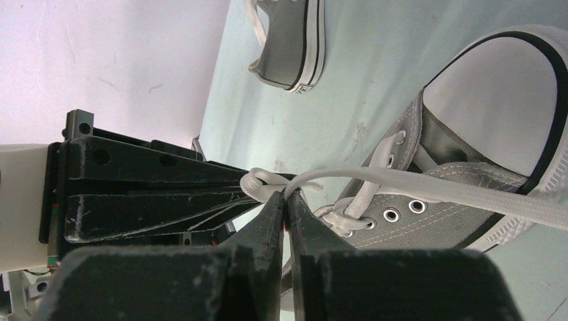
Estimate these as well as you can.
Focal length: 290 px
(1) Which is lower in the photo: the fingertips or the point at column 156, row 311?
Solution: the point at column 156, row 311
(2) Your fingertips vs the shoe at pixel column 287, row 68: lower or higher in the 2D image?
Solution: lower
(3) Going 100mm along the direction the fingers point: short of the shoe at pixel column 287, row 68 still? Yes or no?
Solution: yes
